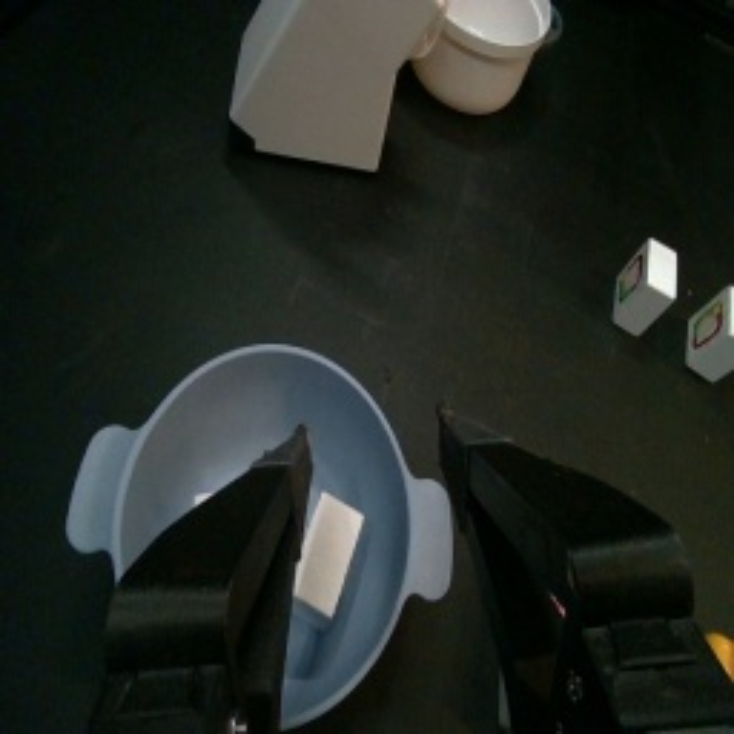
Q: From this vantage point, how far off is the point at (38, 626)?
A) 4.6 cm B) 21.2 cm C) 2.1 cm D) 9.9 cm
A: B
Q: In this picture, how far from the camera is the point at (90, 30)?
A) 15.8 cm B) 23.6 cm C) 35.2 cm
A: C
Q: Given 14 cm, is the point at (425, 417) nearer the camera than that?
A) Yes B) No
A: B
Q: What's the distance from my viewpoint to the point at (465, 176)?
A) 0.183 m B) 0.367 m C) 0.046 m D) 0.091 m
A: B
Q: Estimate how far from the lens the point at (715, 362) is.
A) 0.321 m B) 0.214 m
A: A
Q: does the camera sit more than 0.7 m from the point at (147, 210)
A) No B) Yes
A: A
